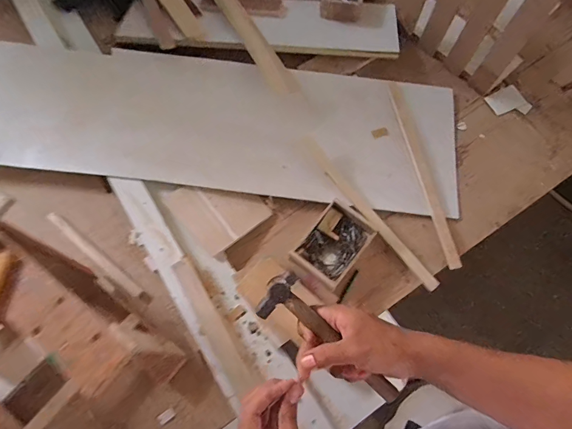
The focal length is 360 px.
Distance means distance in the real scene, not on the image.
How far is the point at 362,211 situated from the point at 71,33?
81.4cm

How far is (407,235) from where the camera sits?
708mm

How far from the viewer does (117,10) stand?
890mm

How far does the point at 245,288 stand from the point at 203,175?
0.25 metres

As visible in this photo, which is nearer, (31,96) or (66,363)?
(66,363)

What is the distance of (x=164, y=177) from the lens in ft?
2.43

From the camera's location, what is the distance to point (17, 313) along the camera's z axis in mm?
364

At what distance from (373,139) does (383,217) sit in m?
0.18

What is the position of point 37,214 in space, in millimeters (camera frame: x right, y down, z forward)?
(-505, 1, 741)

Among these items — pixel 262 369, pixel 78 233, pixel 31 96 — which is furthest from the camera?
pixel 31 96

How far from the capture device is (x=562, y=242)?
5.111ft

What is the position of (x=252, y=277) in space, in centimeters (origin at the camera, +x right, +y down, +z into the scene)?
(-6.1, 11.4, 66.3)

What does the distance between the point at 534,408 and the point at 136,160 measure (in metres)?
0.74

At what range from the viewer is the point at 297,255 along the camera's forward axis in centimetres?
66.4

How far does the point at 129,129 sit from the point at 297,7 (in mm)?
493

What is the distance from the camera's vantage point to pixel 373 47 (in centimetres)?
87.0

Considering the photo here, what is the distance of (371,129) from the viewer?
0.79 metres

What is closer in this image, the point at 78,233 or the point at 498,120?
the point at 78,233

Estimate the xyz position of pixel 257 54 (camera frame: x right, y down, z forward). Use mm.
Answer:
(-61, -347, 792)

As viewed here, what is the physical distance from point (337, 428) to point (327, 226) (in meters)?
0.34

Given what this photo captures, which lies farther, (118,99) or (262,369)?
(118,99)

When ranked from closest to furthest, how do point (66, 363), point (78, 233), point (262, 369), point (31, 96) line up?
point (66, 363) → point (262, 369) → point (78, 233) → point (31, 96)

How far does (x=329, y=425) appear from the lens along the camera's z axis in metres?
0.59
